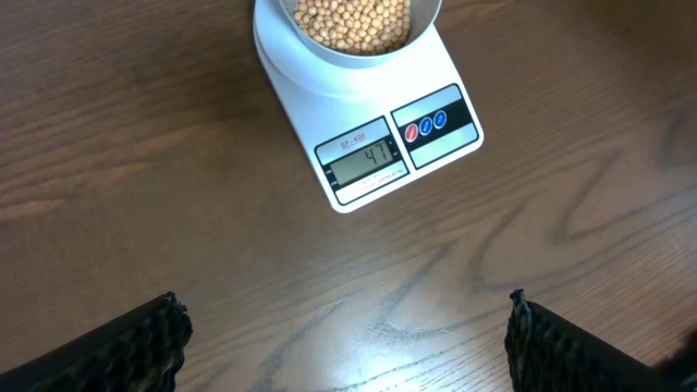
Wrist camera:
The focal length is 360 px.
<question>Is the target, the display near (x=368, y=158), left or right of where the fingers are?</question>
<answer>Right.</answer>
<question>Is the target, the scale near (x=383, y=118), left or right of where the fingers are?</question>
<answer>Right.</answer>
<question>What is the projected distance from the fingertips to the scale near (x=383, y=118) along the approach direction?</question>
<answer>Around 23.2 centimeters.</answer>
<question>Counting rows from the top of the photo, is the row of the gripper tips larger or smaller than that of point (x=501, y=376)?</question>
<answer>Smaller.</answer>
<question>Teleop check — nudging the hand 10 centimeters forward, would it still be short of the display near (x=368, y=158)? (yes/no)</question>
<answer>Yes.</answer>
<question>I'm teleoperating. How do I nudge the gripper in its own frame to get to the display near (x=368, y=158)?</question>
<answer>1.4 centimeters right, 3.3 centimeters down and 21.5 centimeters forward.</answer>
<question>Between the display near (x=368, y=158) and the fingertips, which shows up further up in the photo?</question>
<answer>The display near (x=368, y=158).</answer>
